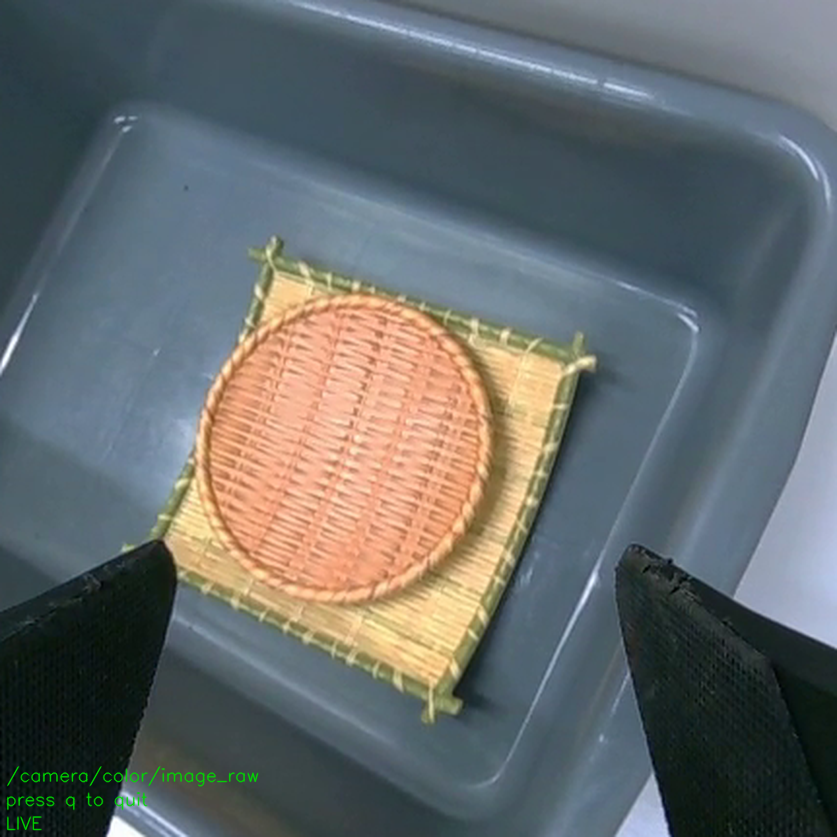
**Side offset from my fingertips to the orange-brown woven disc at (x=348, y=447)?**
38 millimeters to the left

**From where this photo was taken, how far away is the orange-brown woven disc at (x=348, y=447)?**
~432 millimeters

